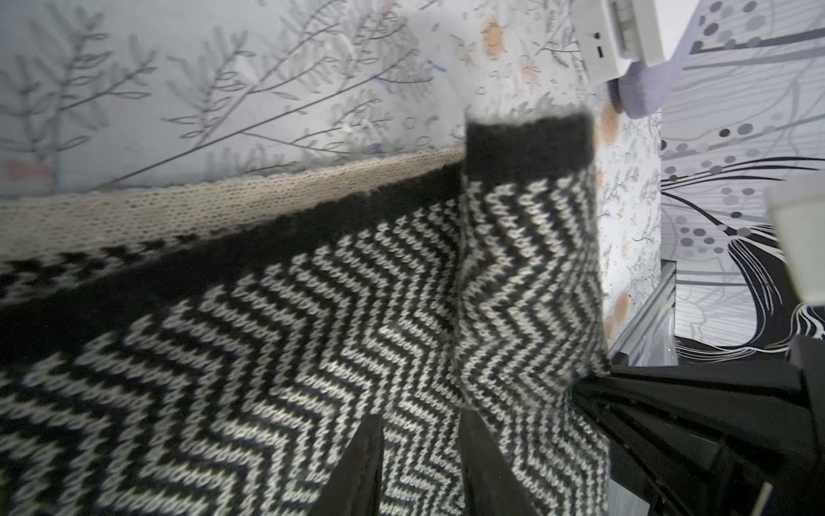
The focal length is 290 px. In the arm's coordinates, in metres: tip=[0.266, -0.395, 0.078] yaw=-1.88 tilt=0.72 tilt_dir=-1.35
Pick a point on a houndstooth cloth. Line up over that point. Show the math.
Houndstooth cloth: at (196, 375)
Spot straight below the gripper: (357, 368)
Offset right in the picture ≈ -0.058 m
Offset up in the picture ≈ 0.013 m (measured parallel to the ground, though from here the point appears below the landing spot)
Picture right, in the arm's axes = (cos(yaw), sin(yaw)) = (cos(-1.88), sin(-1.88)) = (-0.304, -0.953)
Picture up, in the arm's axes = (-sin(yaw), cos(yaw)) = (0.953, -0.304)
Move = offset right × picture right + offset up × picture up = -0.058 × (-0.304, -0.953) + 0.013 × (0.953, -0.304) = (0.030, 0.051) m
New position = tip + move = (0.266, -0.395) + (0.030, 0.051) = (0.296, -0.344) m
Distance to move = √(0.030² + 0.051²) = 0.059 m
Lined up before moving (within 0.02 m)? 0.059 ≥ 0.02, so no
